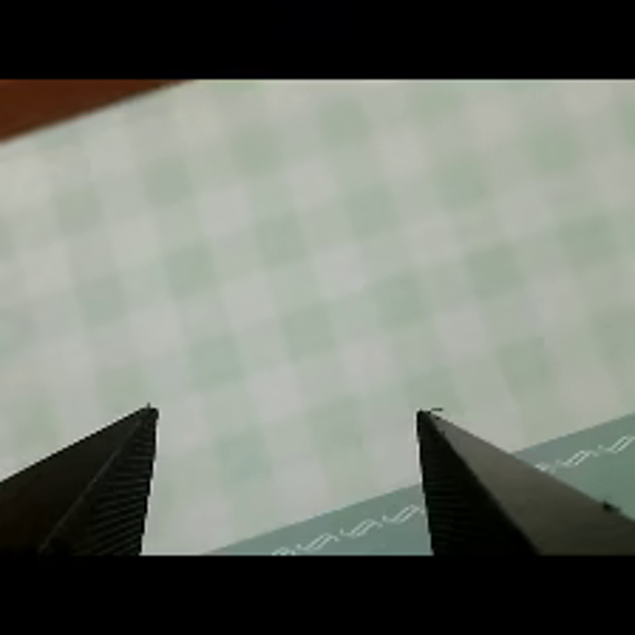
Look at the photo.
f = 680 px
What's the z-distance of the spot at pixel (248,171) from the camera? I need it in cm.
57.6 centimetres
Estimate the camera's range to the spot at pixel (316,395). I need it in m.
0.547 metres
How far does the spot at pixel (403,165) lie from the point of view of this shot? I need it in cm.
56.9 centimetres
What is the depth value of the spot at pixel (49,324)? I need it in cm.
56.7 centimetres
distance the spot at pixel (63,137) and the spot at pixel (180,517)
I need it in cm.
33.8 centimetres
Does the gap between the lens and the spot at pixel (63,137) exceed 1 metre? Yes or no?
no
